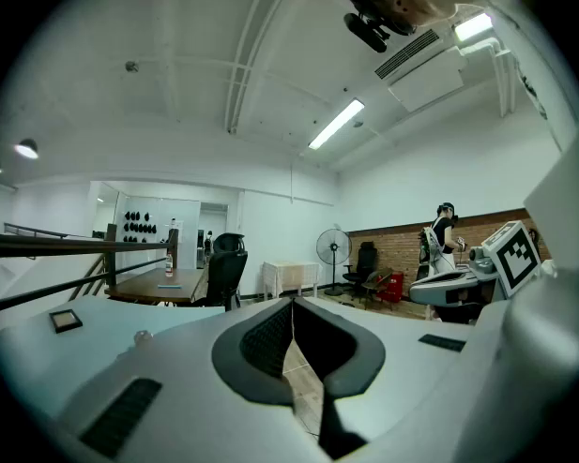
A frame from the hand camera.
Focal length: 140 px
In this photo, of point [234, 182] and point [349, 223], the one closer to the camera is point [234, 182].
The z-distance from the camera to point [283, 123] is 7.6 feet.
In the real scene, point [283, 123] and point [349, 223] are separated by 8.6 feet, point to point.
The camera is separated from point [396, 242] by 7.5 feet.
Going straight from point [269, 177] to point [172, 199] covers 9.9 feet.
